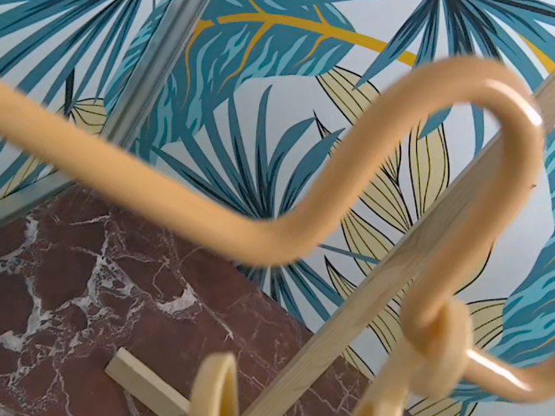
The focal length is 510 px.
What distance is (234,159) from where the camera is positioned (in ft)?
2.44

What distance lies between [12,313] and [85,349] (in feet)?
0.24

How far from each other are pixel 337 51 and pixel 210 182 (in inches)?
10.41

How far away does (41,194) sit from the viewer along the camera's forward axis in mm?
630

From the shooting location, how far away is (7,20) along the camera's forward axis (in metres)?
0.40

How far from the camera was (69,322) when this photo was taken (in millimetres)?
513

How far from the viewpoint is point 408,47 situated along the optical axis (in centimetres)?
63.1

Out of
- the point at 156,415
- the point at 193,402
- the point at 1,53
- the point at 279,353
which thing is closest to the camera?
the point at 193,402

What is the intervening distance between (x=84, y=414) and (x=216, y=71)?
432mm

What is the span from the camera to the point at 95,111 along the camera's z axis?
675 millimetres

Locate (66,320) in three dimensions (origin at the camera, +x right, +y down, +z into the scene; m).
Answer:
(-0.206, 0.100, 0.513)

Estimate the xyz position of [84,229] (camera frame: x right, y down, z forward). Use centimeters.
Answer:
(-22.9, 2.0, 61.1)

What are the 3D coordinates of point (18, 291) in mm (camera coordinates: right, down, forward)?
(-248, 72, 500)

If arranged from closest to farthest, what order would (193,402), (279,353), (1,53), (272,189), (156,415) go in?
(193,402)
(1,53)
(156,415)
(279,353)
(272,189)

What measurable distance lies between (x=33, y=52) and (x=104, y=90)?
0.623 ft

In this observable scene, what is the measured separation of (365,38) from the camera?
64.0 cm

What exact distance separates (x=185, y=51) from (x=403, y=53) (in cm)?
30.4

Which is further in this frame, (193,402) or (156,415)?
(156,415)

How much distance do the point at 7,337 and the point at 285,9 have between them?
0.47 meters

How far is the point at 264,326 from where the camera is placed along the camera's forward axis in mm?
691

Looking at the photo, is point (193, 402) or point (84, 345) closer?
point (193, 402)

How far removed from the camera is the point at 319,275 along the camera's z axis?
0.78m

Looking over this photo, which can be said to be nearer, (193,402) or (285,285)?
(193,402)
